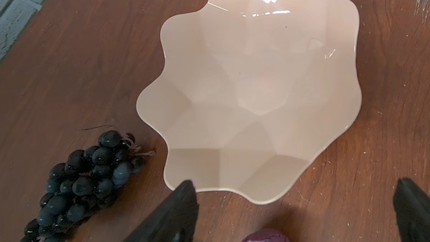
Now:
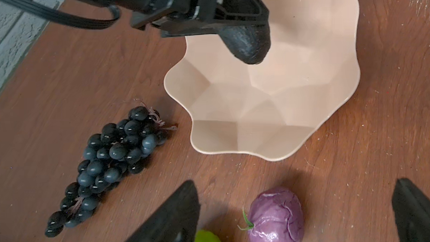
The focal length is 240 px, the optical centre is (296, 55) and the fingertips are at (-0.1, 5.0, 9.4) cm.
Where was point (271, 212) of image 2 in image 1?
out of view
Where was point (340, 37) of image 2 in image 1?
[337, 51]
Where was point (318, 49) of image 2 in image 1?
[313, 64]
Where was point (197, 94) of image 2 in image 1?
[175, 118]
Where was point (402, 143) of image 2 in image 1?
[410, 175]
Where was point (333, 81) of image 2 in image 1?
[330, 100]
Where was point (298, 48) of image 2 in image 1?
[291, 62]
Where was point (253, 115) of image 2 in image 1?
[239, 140]
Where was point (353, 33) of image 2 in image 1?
[353, 46]
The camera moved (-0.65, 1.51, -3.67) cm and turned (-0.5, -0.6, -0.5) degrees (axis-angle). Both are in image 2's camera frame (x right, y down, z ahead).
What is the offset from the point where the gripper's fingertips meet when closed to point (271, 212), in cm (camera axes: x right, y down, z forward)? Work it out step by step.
Same point in image 1: out of view, so can't triangulate
Depth ≈ 23.0 cm
Right of the camera ≈ -2.3 cm
Down from the camera ≈ 14.1 cm
From the fingertips = (right, down, depth) - fingertips = (-2.3, 14.1, 23.0) - (-0.1, 5.0, 9.4) = (-2.2, 9.1, 13.6) cm
Between the fingers? no
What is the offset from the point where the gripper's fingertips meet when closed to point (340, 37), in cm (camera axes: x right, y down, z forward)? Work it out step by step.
Same point in image 1: (337, 51)
Lens distortion: small, but non-square pixels can throw off triangulation
Depth ≈ 29.6 cm
Right of the camera = (x - centre x) * depth / focal length = (340 - 296) * 29.6 / 240 = 5.4 cm
Down from the camera = (y - centre y) * depth / focal length = (37 - 55) * 29.6 / 240 = -2.2 cm
From the fingertips = (right, down, depth) - fingertips = (5.4, -2.2, 29.6) - (-0.1, 5.0, 9.4) = (5.5, -7.2, 20.2) cm
Between the fingers? no
